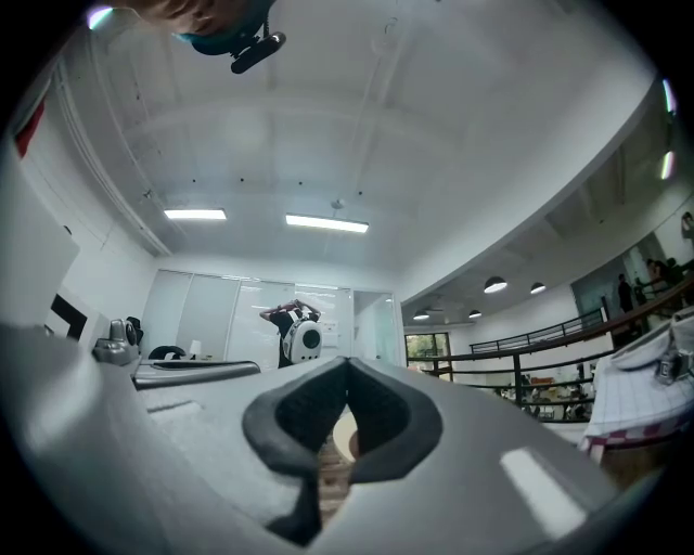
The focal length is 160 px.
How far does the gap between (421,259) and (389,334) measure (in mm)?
1682

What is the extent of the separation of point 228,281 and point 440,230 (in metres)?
4.058

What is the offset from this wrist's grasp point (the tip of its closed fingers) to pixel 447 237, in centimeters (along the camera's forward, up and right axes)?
(221.6, 67.5, 155.9)

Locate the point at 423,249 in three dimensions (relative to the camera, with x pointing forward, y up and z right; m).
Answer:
(2.925, 0.520, 1.412)

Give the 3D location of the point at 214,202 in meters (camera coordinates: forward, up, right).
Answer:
(2.662, 1.569, -2.814)

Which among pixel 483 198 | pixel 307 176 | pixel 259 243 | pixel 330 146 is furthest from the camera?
pixel 259 243

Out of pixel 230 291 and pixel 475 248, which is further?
pixel 230 291

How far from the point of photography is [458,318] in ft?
19.602

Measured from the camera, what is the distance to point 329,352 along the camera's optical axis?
9.045 ft

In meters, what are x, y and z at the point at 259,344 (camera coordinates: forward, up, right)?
(2.536, -1.172, -1.561)

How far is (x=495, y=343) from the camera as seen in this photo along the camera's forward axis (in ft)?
18.054

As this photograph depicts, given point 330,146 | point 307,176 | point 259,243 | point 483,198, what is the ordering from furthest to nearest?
1. point 259,243
2. point 307,176
3. point 330,146
4. point 483,198

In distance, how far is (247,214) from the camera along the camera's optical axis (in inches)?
117.67

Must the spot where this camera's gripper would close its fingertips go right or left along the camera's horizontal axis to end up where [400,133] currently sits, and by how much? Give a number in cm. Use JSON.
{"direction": "right", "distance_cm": 75.7}

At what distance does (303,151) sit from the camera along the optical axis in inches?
83.04

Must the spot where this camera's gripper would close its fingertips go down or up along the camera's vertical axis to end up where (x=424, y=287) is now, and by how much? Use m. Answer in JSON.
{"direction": "down", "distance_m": 0.139}

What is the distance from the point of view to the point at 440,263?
2447 mm

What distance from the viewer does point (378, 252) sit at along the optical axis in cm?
394.2

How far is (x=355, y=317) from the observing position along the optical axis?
3403 millimetres

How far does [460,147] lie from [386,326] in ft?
11.862

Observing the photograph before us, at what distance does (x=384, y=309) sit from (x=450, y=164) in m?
3.090

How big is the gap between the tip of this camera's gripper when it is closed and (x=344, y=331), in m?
3.047

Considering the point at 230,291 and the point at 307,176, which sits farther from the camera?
the point at 230,291

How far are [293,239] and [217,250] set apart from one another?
1.750m

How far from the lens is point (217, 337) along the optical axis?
7.768 feet

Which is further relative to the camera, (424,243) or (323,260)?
(323,260)

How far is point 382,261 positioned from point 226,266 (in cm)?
350.6
